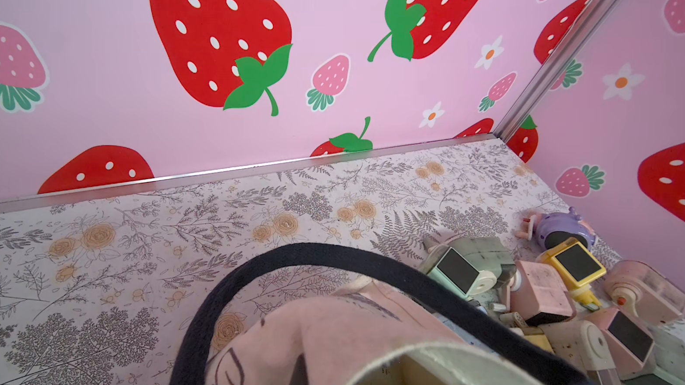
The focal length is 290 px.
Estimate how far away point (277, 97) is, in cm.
45.3
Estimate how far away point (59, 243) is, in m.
0.380
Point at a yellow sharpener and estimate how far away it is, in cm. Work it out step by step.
Pixel: (579, 269)
Endpoints: (565, 285), (594, 257)
Size in the image = √((594 - 565)² + (285 - 257)²) = 40 px
True size ≈ 5.5 cm
Distance from the camera = focal length × true size / size in the image = 290 × 5.5 / 40 = 39.9 cm
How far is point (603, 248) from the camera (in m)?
0.551
